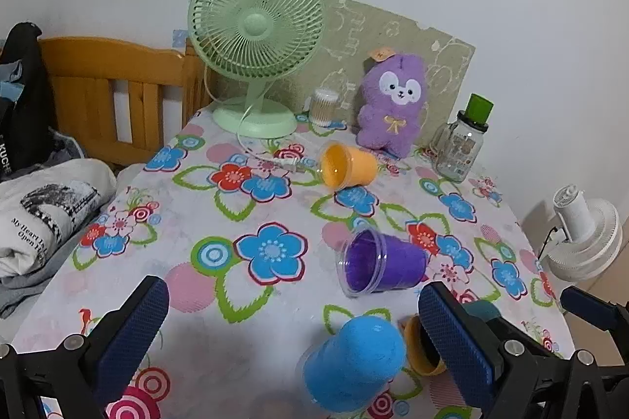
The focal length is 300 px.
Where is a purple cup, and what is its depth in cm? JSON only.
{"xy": [380, 262], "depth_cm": 27.4}
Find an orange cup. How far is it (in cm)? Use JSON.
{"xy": [348, 164], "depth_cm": 42.2}
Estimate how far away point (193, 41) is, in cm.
43.0
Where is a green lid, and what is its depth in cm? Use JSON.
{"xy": [478, 110], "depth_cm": 49.7}
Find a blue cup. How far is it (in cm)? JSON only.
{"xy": [350, 363], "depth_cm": 17.1}
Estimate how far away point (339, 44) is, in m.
0.595
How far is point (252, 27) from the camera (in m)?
0.393
